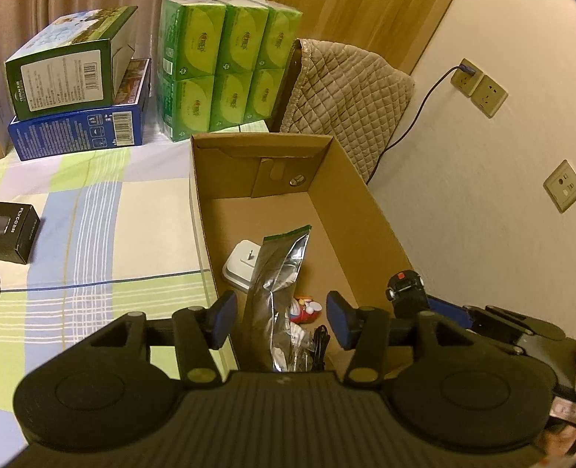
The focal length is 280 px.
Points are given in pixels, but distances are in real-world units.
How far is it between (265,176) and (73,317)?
34.5cm

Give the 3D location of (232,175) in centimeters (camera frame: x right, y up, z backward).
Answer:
(-8.2, 8.5, -39.3)

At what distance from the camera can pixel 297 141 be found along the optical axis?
37.6 centimetres

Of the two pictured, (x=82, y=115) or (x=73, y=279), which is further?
(x=82, y=115)

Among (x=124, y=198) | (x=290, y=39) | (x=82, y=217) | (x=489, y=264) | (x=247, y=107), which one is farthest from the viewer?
(x=489, y=264)

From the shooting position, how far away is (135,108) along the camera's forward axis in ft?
1.239

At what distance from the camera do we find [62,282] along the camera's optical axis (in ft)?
0.913

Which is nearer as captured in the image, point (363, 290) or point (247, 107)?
point (363, 290)

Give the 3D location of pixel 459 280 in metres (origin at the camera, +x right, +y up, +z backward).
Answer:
(0.491, -0.133, -0.675)

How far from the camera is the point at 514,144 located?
0.469m

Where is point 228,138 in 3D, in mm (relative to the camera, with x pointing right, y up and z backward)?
(-75, 122, -332)

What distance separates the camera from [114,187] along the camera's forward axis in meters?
0.382

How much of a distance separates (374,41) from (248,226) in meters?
0.601

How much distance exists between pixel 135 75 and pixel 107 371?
1.876 feet

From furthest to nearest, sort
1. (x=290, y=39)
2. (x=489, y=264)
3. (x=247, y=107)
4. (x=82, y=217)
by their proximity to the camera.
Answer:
(x=489, y=264)
(x=247, y=107)
(x=290, y=39)
(x=82, y=217)

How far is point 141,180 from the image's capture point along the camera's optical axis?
40.6 centimetres

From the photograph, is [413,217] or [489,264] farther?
[413,217]

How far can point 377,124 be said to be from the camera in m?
0.762

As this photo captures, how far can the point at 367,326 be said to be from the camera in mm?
88

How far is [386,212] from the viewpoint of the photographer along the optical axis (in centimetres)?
92.5

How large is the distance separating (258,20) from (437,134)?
579mm

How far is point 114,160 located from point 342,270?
432 mm

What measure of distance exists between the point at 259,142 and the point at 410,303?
0.272 m
